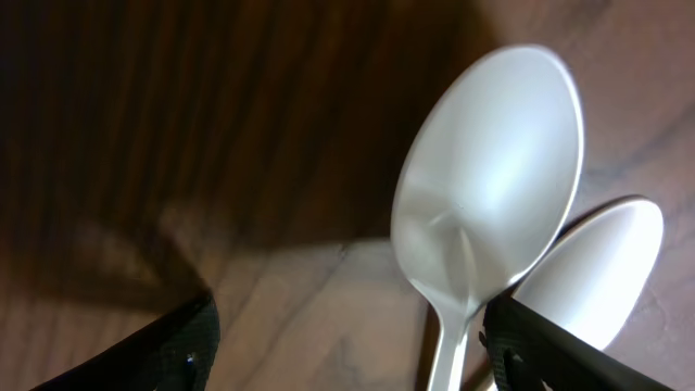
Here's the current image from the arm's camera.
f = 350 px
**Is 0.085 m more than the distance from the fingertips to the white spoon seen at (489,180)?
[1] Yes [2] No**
[1]

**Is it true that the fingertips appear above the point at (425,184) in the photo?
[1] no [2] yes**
[1]

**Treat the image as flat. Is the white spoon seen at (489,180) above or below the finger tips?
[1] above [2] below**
[1]

